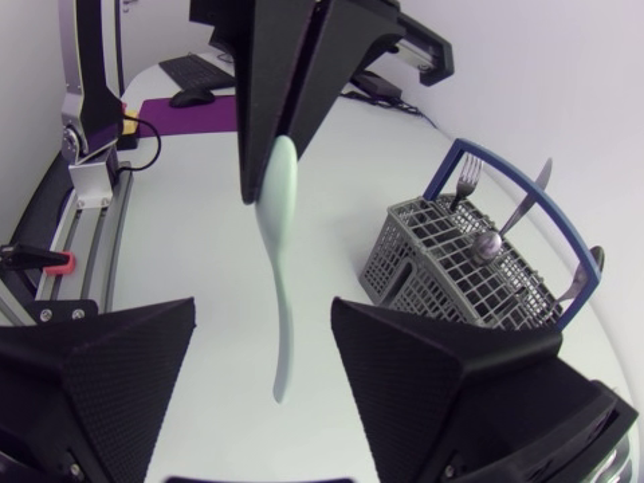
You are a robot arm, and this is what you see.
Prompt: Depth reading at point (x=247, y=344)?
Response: 30.4 centimetres

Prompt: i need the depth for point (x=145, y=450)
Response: 6.4 centimetres

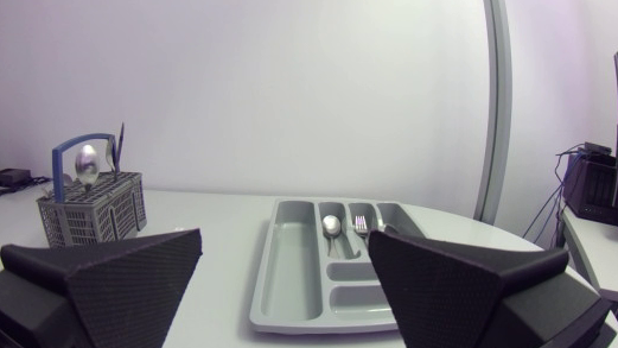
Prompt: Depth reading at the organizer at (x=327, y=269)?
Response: 36.2 centimetres

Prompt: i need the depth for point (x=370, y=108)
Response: 78.1 centimetres

